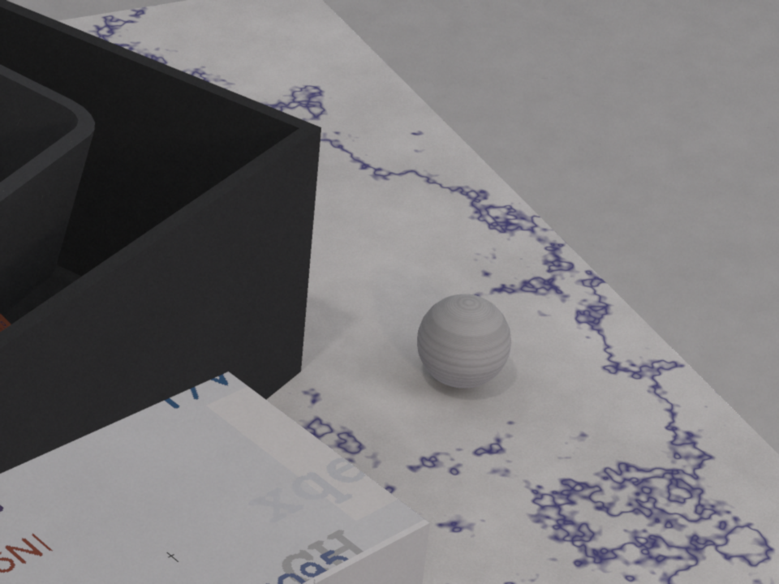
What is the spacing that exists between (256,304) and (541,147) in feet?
6.02

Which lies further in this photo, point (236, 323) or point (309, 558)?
point (236, 323)

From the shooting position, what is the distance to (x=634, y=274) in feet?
8.50

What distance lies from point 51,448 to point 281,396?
160 millimetres

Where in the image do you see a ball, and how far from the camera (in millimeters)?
(463, 341), 1015 millimeters

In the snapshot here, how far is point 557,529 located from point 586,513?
17 mm

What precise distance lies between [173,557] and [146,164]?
563 millimetres

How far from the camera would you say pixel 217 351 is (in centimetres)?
96.8

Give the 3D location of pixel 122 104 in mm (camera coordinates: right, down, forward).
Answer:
(-111, -78, 1020)

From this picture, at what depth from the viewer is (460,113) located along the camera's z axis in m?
2.84

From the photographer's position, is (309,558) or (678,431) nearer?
(309,558)

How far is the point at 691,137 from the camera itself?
2844 millimetres

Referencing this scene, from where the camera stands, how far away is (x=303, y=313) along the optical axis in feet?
3.35

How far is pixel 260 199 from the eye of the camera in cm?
95.3

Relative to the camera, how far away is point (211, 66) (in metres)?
1.25

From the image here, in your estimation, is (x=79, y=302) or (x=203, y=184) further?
(x=203, y=184)

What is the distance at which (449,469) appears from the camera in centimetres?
99.4

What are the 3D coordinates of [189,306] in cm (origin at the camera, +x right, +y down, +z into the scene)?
(-7.6, 0.5, 93.5)
